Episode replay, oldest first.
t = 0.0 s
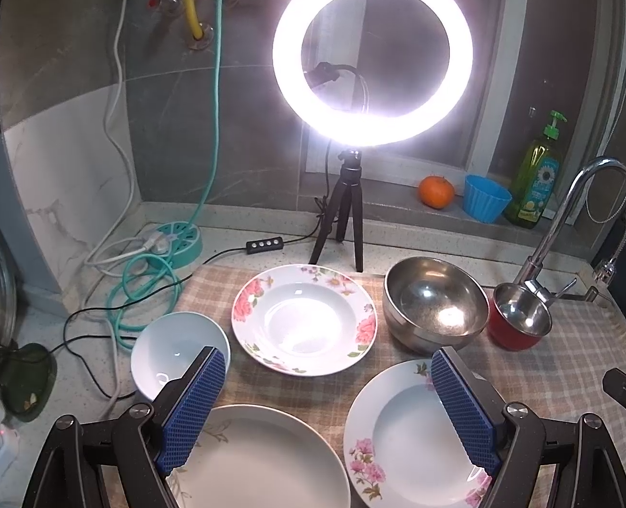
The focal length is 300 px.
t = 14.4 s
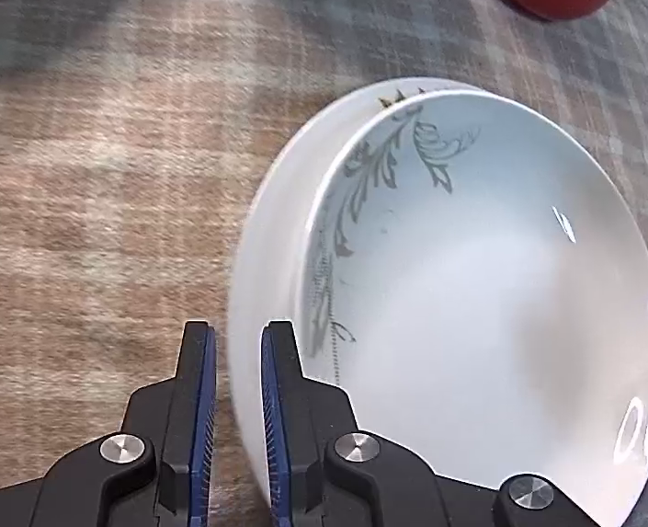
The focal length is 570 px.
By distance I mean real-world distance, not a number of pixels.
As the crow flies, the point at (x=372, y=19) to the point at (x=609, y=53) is 21.8 centimeters.
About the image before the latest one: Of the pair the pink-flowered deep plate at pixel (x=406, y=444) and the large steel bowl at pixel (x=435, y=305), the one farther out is the large steel bowl.
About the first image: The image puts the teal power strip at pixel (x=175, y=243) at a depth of 49.8 centimeters.
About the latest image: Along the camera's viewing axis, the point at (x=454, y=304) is 19.5 centimeters out.
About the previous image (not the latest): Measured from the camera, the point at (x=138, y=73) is 40.8 centimeters away.
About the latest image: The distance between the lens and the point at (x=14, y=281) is 15.7 centimeters.
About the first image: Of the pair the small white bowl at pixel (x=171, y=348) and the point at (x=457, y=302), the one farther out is the point at (x=457, y=302).
